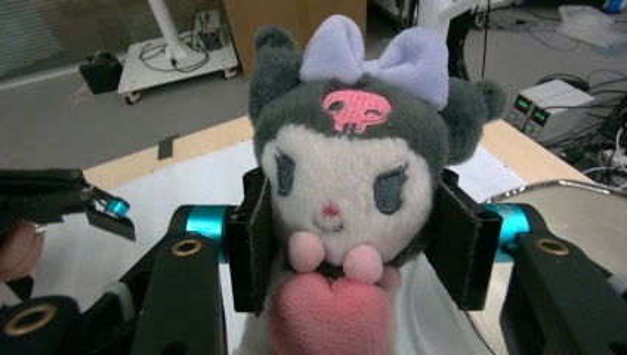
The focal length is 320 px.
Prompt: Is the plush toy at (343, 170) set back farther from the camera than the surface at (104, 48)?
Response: no

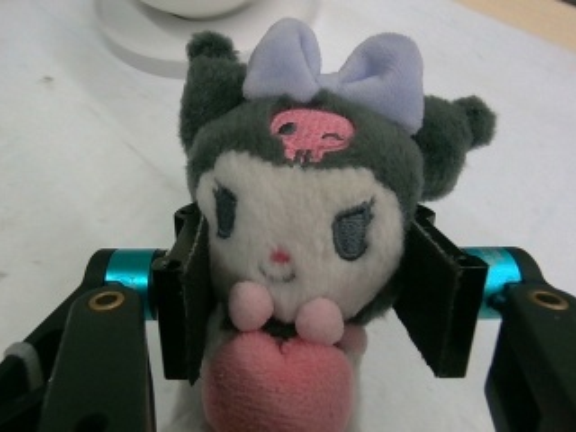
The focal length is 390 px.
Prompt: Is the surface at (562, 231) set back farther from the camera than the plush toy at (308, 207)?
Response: yes

